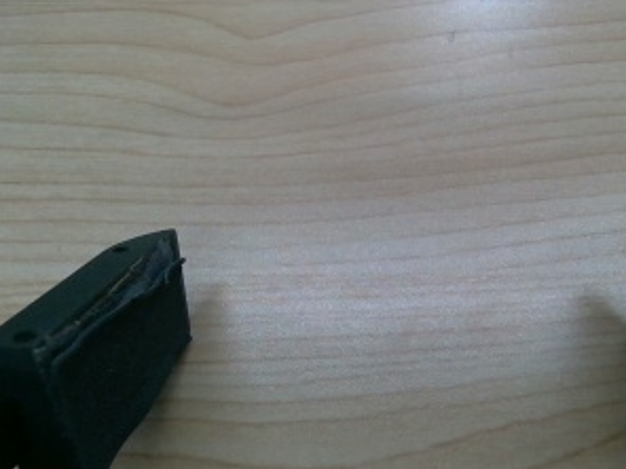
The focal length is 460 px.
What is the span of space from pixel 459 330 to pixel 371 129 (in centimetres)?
6.0

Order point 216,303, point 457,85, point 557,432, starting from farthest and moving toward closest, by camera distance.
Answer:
point 457,85 → point 216,303 → point 557,432

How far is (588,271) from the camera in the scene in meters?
0.101

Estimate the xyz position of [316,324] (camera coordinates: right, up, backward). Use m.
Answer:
(0.001, -0.020, -0.103)

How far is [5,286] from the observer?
0.384 feet

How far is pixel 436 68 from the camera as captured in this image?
0.439 feet

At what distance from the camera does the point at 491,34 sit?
13.7cm

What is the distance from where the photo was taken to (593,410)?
0.286ft

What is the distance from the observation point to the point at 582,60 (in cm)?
12.9

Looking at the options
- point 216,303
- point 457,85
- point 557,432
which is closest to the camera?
point 557,432

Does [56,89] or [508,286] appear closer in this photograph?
[508,286]

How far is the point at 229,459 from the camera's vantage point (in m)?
0.093

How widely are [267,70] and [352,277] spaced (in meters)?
0.072

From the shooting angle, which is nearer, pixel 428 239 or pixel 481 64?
pixel 428 239

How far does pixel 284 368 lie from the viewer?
100 mm

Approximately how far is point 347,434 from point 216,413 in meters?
0.028

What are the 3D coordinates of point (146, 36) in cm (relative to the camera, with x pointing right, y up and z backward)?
(-5.2, 6.3, -15.3)

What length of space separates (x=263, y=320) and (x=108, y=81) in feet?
0.300

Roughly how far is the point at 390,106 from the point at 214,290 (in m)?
0.069

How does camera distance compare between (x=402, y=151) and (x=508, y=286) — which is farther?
(x=402, y=151)

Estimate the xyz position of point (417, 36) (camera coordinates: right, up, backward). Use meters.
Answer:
(0.033, 0.061, -0.140)

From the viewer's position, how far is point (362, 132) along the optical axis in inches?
4.97

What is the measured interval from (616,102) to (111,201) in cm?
14.0
